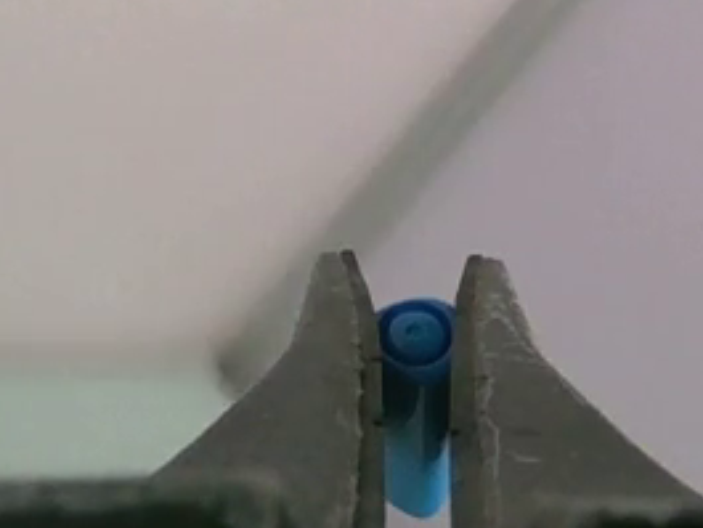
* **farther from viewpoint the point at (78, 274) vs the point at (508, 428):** point at (78, 274)
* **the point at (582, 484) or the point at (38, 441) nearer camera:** point at (582, 484)
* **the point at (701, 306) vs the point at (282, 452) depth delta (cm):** 70.5
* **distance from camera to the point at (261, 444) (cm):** 9.0
